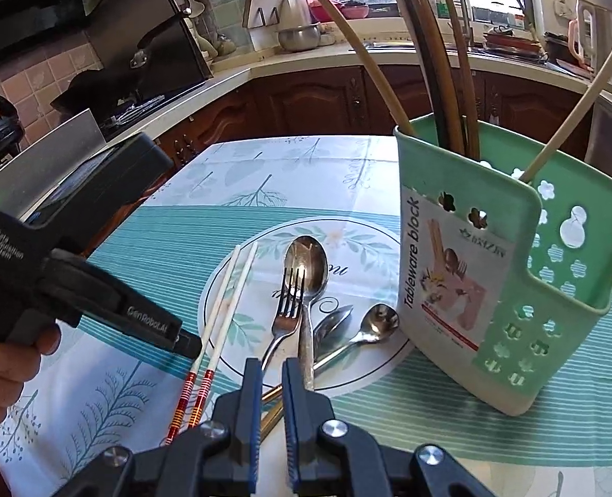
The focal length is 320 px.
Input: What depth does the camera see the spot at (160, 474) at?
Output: 5.3 cm
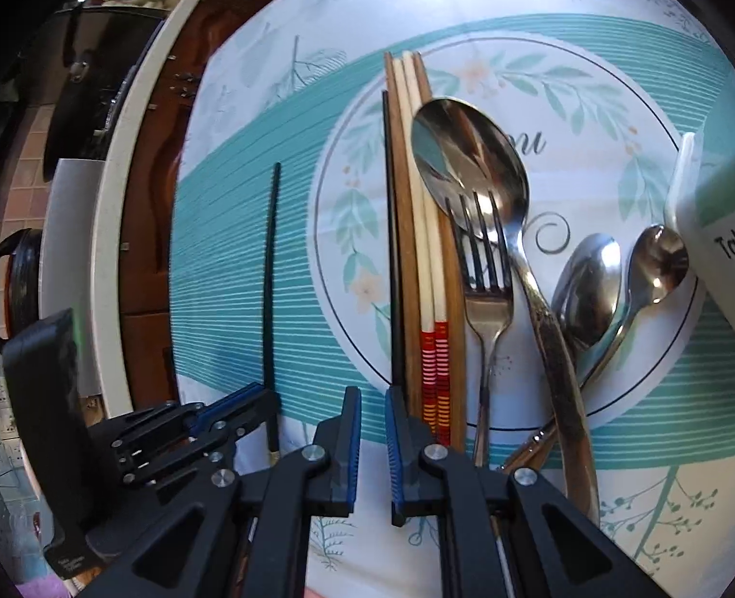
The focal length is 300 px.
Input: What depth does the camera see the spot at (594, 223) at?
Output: 9.4 cm
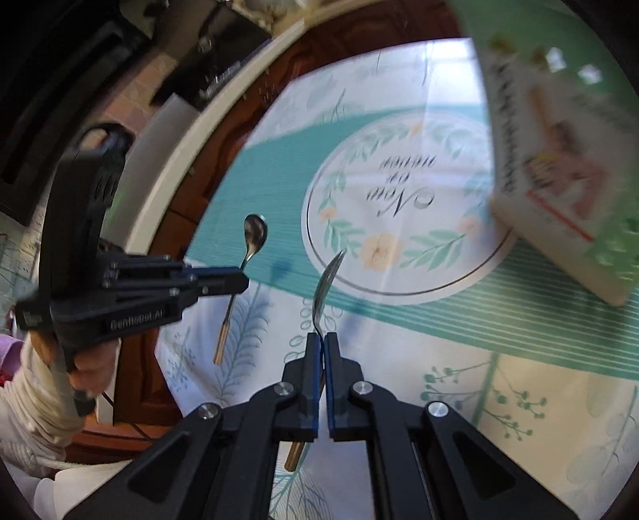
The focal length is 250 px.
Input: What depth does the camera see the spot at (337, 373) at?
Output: 9.2 cm
